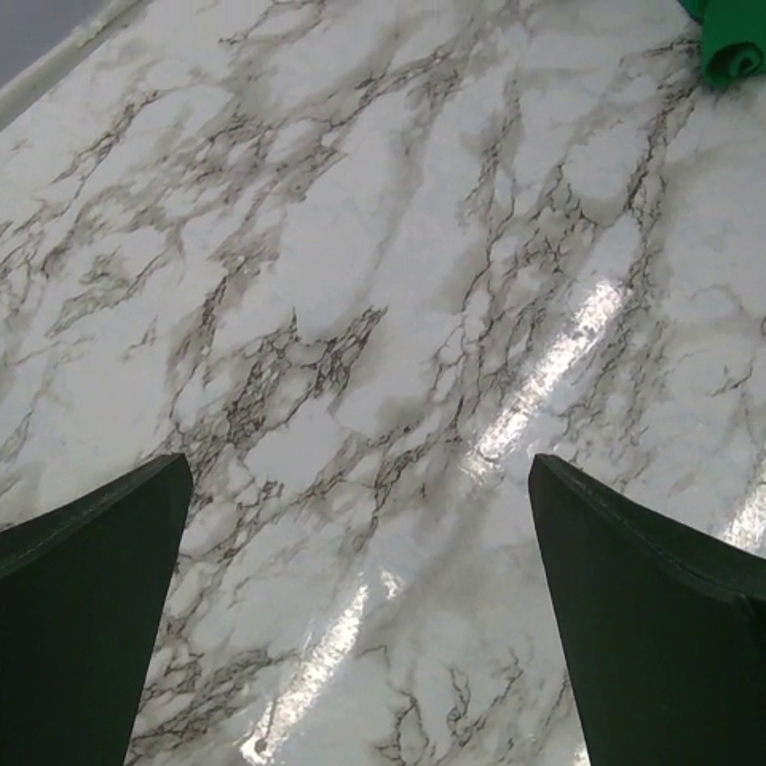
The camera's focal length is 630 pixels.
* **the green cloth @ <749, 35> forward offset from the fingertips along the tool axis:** 0.32 m
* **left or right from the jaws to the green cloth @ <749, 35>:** right
